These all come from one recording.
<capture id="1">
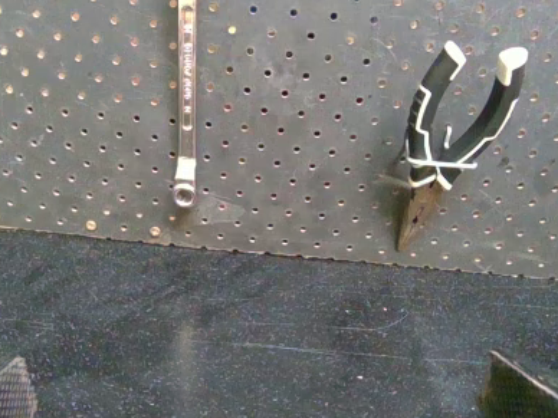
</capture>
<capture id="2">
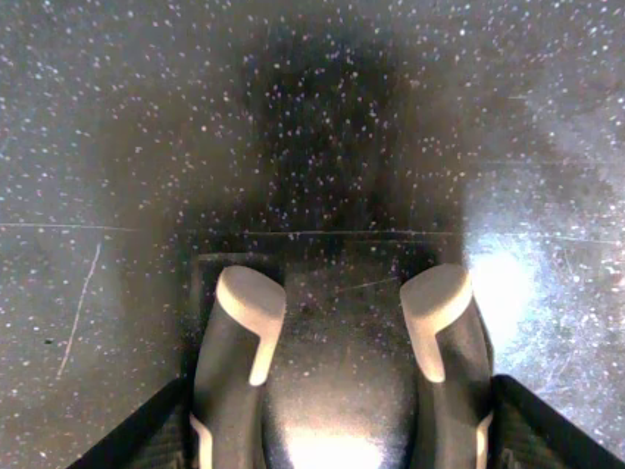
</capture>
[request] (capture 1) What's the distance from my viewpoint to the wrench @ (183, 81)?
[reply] 31.3cm
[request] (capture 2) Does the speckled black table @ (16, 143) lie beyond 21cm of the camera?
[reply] no
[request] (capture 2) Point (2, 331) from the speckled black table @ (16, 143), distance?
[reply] 3.7cm
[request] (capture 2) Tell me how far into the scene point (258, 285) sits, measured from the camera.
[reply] 8.5cm
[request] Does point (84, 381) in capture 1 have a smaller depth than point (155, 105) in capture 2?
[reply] no
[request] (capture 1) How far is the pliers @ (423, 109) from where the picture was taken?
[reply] 29.1cm
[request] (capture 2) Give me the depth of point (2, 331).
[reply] 9.3cm
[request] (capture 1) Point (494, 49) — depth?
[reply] 31.3cm
